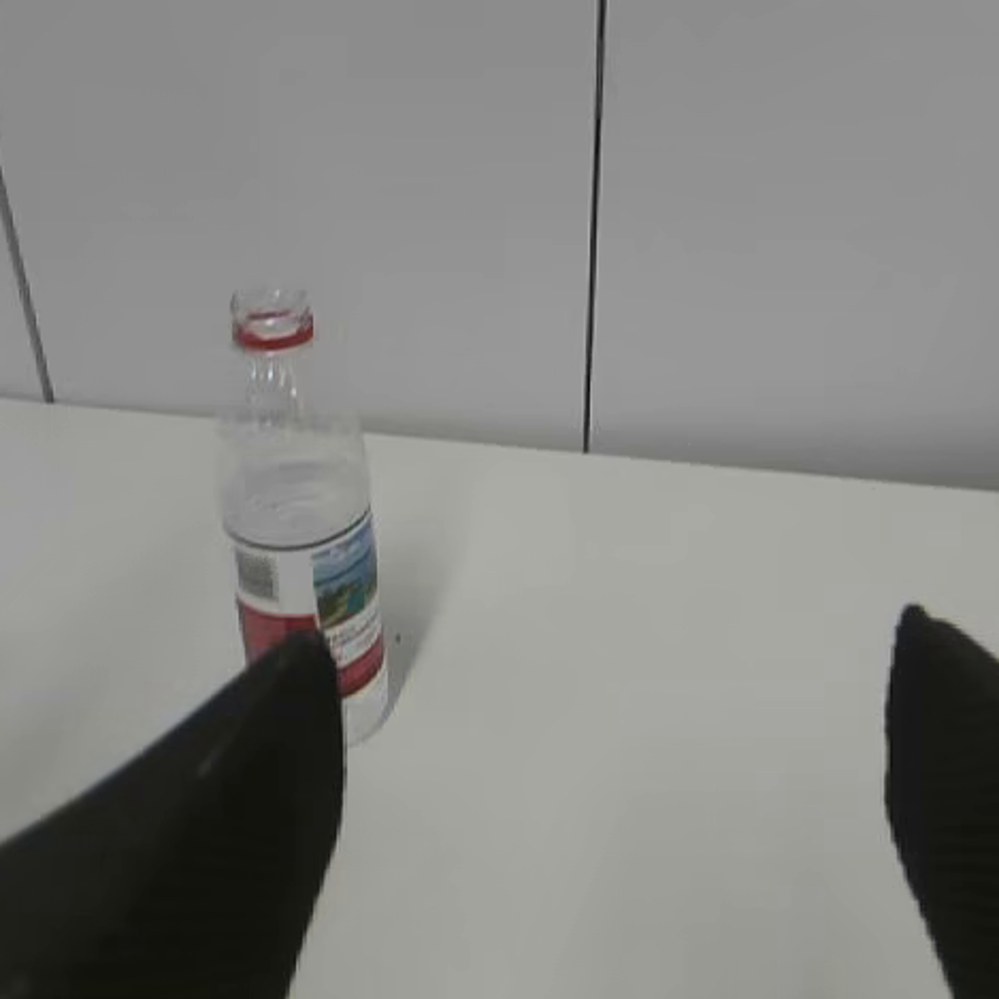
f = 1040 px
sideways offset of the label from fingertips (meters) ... left 0.116
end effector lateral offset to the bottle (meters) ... left 0.125
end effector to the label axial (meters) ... 0.282
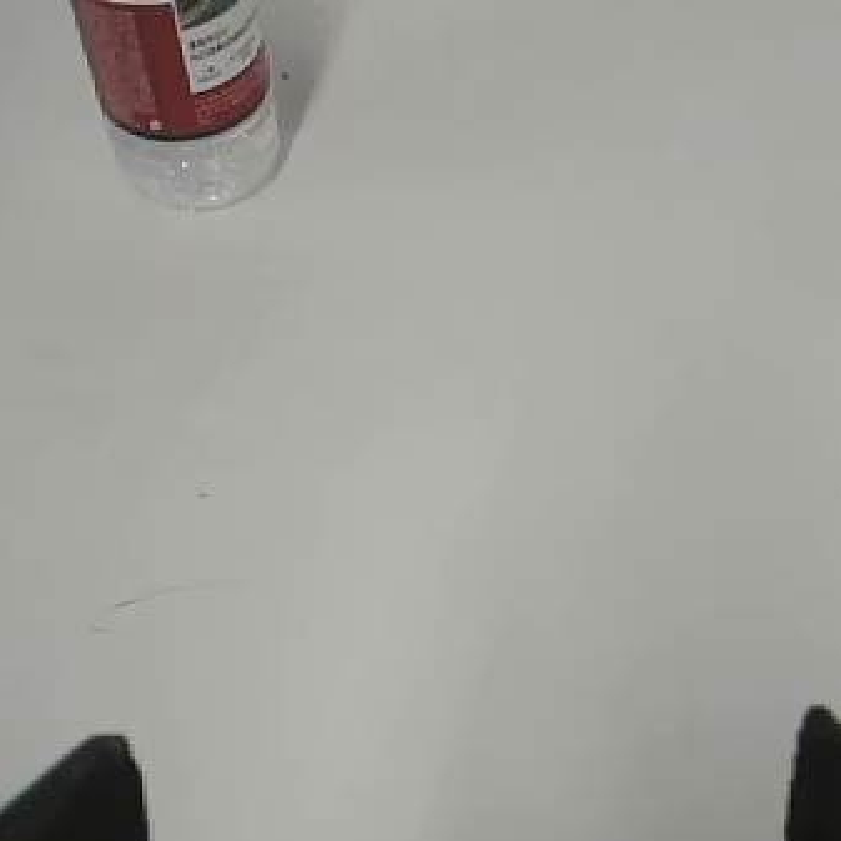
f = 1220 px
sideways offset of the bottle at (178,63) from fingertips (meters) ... left 0.092
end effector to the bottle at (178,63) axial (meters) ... 0.354
